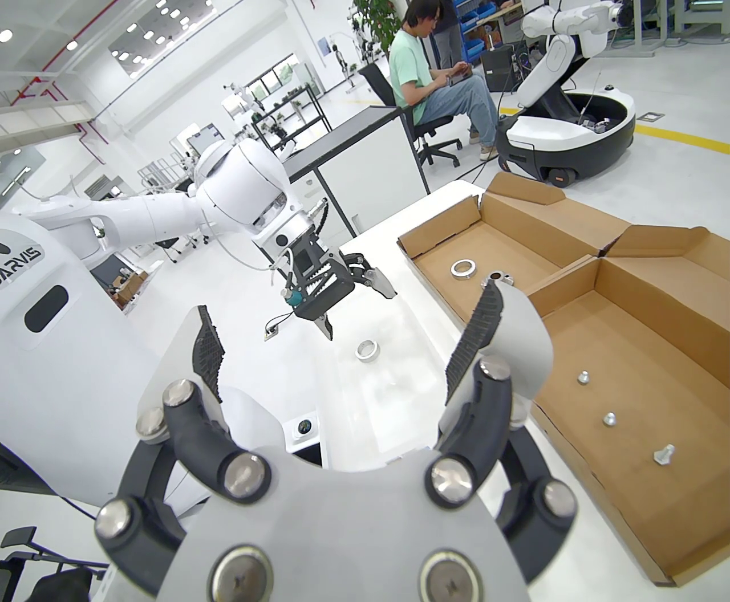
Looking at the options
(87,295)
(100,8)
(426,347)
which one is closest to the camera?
(87,295)

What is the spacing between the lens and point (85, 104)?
4607 mm

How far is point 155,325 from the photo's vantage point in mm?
3121

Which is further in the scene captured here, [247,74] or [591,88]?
[247,74]

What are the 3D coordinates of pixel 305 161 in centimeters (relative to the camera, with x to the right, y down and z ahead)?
(-17.3, -49.3, 104.4)

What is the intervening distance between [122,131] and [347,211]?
6197mm

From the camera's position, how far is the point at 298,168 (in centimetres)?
99.8

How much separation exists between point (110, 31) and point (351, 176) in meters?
6.145

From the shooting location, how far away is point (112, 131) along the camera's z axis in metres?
4.833

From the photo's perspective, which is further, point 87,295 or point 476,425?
point 87,295

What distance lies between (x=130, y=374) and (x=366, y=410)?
1.182ft

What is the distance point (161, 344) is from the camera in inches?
107.30

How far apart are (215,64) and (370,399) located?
249.21 inches

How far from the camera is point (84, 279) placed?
35.0 centimetres

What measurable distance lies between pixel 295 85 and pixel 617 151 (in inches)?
208.68

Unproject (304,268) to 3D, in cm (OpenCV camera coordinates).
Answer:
(-5.4, -2.5, 31.8)

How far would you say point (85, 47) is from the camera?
3957 millimetres

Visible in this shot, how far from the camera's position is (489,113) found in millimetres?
1944

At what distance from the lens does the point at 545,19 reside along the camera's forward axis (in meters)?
1.035

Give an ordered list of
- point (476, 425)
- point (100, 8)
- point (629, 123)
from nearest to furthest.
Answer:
point (476, 425)
point (629, 123)
point (100, 8)

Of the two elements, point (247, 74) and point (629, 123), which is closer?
point (629, 123)

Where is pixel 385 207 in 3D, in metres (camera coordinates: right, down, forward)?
(0.143, -0.345, 1.132)

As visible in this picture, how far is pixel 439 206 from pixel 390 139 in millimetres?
372
